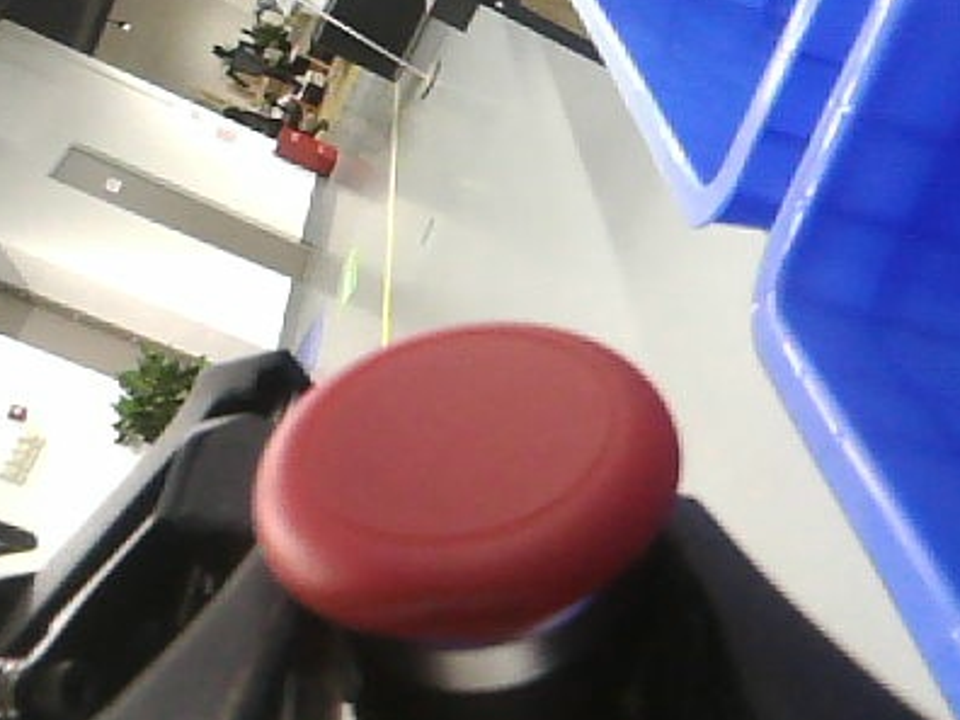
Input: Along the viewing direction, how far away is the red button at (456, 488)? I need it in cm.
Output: 9.3 cm
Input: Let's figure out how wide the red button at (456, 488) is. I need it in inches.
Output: 1.3 in
